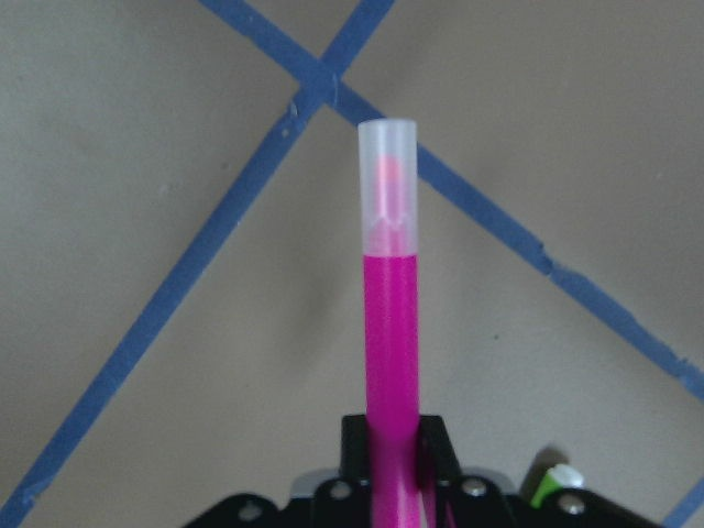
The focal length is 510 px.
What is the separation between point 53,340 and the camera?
19.9cm

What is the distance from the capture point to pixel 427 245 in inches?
7.88

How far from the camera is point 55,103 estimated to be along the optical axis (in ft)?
0.603

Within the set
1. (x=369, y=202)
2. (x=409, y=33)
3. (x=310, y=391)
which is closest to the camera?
(x=369, y=202)

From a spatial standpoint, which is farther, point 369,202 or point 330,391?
point 330,391

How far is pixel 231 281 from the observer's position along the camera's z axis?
0.199 metres

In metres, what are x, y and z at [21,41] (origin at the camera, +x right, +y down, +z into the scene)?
(-0.118, -0.079, 0.179)

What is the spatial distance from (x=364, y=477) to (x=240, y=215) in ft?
0.363

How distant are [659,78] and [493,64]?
0.065m

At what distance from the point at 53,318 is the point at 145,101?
0.091 m

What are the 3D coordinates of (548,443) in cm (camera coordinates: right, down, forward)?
(8.3, 7.7, 21.8)

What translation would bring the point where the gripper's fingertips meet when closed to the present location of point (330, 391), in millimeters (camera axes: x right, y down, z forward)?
(-21, -6, 49)

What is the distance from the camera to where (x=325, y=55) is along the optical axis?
186mm

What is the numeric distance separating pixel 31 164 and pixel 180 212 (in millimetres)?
56

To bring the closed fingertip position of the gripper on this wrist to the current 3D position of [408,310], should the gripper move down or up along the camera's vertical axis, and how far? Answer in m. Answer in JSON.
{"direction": "up", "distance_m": 0.045}

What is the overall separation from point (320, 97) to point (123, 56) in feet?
0.234

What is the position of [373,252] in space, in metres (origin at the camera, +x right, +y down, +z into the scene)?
(0.005, -0.003, 0.142)

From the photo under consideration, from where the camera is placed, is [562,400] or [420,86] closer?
[420,86]

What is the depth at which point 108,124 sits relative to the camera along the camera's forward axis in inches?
7.33

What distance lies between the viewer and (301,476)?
0.208 m

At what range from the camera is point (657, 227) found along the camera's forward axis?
8.02 inches

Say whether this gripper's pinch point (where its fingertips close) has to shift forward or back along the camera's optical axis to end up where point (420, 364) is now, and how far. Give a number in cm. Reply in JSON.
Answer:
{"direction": "forward", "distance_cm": 4.9}

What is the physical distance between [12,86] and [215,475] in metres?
0.168

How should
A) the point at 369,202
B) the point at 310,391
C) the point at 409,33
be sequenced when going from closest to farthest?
the point at 369,202 < the point at 409,33 < the point at 310,391

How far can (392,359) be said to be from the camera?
0.463 feet

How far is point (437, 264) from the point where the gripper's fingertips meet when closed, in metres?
0.074

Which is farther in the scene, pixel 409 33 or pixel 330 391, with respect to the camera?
pixel 330 391
